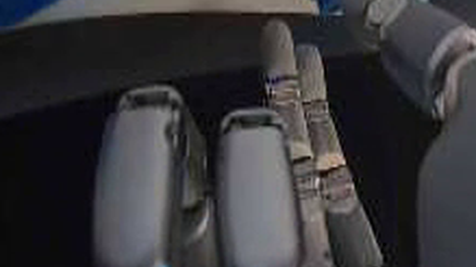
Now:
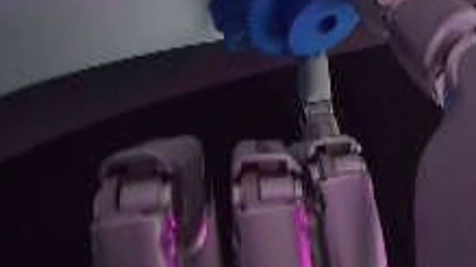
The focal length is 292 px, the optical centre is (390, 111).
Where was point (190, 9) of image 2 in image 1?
out of view
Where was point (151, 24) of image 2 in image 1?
out of view
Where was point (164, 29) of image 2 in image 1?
out of view
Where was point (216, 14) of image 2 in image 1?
out of view
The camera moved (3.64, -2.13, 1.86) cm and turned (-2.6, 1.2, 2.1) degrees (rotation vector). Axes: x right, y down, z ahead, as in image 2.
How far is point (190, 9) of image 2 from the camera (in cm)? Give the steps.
In image 1: out of view, so can't triangulate
Depth ≈ 11.6 cm
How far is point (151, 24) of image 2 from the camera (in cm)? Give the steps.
In image 1: out of view, so can't triangulate
Depth ≈ 10.5 cm
